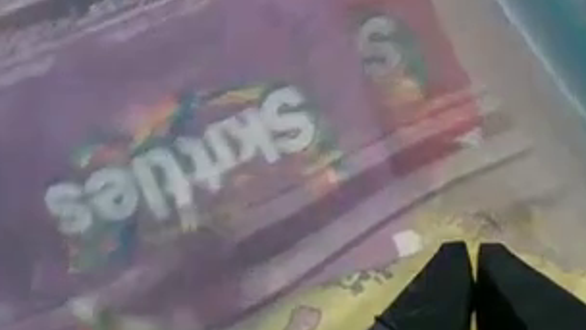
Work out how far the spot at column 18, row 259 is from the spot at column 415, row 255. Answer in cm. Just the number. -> 12.2
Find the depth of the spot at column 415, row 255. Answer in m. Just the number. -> 0.190
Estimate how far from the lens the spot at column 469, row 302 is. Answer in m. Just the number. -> 0.081
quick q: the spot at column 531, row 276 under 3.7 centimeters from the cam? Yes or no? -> No.
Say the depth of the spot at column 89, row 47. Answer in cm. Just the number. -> 23.0
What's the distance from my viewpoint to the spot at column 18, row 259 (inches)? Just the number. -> 8.1
